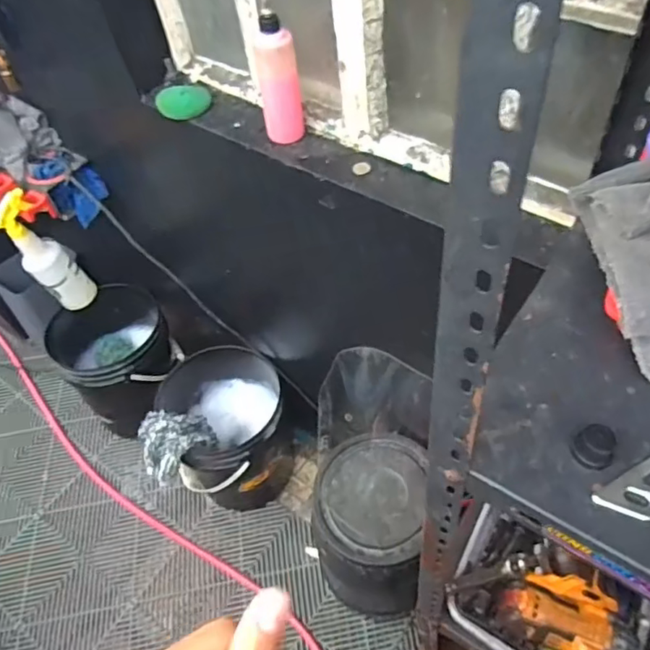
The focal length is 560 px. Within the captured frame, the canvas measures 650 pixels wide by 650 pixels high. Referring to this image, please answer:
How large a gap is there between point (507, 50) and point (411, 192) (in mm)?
582

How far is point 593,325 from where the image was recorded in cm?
40.4

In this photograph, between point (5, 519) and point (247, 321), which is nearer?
point (247, 321)

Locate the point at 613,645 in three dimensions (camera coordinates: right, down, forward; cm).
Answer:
(28.5, 31.5, 54.7)

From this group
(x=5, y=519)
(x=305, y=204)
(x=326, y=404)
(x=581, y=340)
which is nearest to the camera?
(x=581, y=340)

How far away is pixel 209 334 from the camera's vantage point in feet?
5.17

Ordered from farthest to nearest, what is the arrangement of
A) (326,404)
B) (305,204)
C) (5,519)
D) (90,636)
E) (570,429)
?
(5,519) > (90,636) > (326,404) > (305,204) > (570,429)

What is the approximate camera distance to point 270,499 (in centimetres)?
154.4

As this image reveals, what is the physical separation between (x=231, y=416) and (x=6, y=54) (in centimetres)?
91.4

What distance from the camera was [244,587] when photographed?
141.1 centimetres

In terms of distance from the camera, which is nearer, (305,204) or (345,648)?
(305,204)

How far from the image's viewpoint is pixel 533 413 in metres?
0.37

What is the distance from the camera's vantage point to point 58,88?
1.07 m

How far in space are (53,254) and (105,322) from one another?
0.48 m

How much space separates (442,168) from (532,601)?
1.654 feet

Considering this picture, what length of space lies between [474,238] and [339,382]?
93.3 cm

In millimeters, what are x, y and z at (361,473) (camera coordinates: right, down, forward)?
(73, 294, 1118)

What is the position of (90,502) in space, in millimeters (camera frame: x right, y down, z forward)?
(-648, 493, 1619)

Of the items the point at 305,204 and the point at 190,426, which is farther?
the point at 190,426

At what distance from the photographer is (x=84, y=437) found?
5.758ft

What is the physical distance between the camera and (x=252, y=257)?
1.13 metres

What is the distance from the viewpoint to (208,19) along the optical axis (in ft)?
2.74

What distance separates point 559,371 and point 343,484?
0.79m
